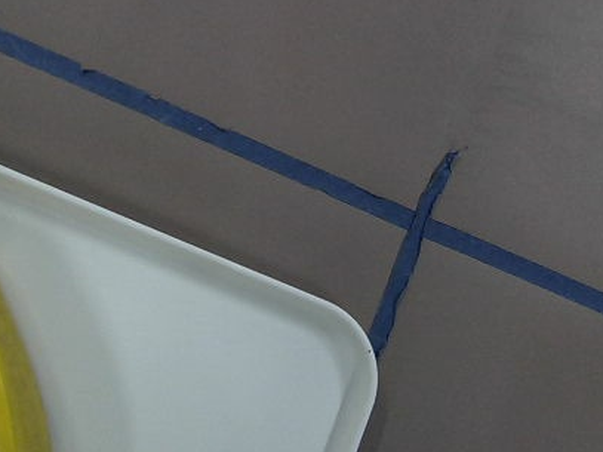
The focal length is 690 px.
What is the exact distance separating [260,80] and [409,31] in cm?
7.7

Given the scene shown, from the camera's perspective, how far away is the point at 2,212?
0.29 meters

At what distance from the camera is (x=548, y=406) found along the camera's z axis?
1.028 ft

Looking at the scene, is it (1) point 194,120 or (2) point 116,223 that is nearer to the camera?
(2) point 116,223

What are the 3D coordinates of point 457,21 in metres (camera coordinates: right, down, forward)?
(0.075, -0.099, 0.336)

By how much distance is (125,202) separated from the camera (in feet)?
0.98

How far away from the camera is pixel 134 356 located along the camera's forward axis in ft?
0.94

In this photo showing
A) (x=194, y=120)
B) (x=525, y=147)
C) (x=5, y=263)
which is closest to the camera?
(x=5, y=263)

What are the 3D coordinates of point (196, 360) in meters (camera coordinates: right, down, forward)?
(-0.045, 0.057, 0.291)

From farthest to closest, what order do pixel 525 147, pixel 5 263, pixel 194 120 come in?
pixel 525 147
pixel 194 120
pixel 5 263

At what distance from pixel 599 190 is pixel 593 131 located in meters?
0.03

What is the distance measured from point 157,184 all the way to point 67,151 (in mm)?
41

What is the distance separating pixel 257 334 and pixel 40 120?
0.13 m

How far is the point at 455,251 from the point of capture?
0.32 m

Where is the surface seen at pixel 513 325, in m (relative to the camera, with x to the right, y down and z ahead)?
(0.098, 0.046, 0.317)

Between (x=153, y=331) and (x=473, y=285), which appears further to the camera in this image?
(x=473, y=285)

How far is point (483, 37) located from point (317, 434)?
20.3 centimetres

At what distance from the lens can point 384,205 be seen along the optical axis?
1.037 ft

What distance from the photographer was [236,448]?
287 mm

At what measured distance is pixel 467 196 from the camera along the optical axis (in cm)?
32.3

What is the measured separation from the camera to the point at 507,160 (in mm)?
329

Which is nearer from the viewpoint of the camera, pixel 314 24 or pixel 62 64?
pixel 62 64

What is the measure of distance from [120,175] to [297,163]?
7.8 cm
